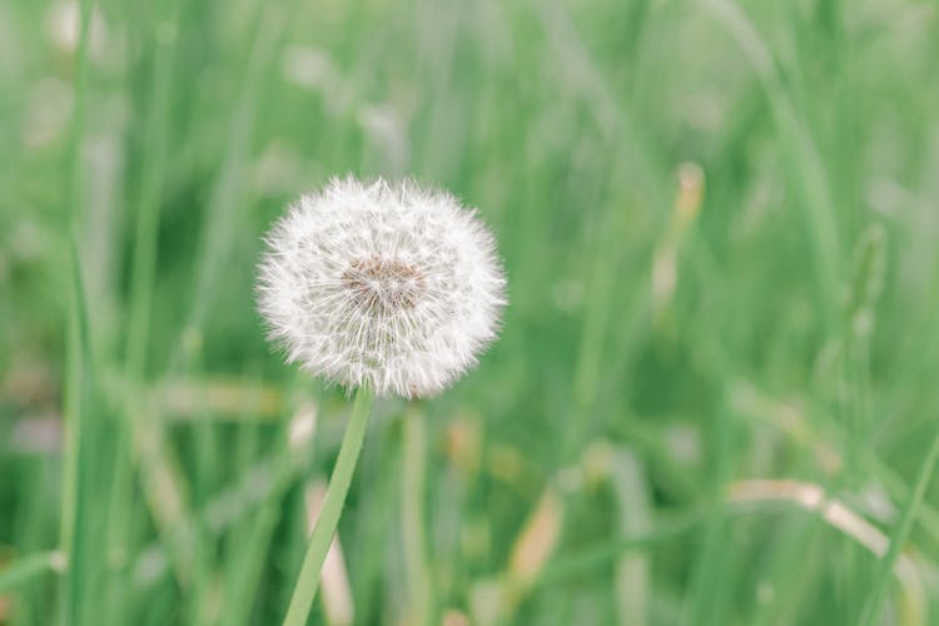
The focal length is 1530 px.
> How far does the camera sit from the dandelion seed seen at (381, 286) in inches? No need to be exact.
10
> How far is the brown seed center seen at (383, 284) from me, looking through this camera in inches? No need to be exact.
10
